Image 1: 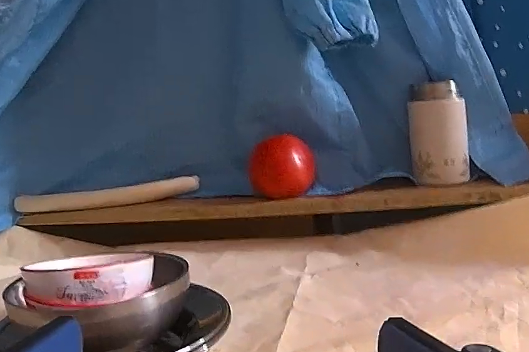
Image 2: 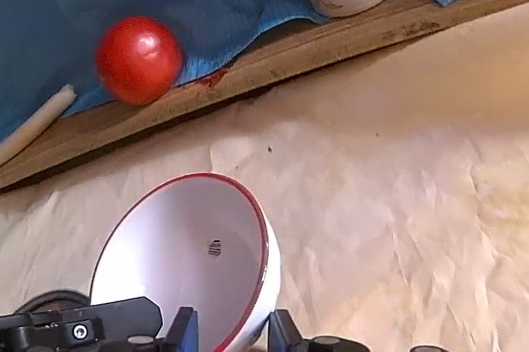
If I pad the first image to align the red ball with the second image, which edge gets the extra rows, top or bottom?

bottom

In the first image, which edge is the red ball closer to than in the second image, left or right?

right

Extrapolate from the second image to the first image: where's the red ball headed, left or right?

right

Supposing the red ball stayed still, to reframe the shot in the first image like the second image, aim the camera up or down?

down

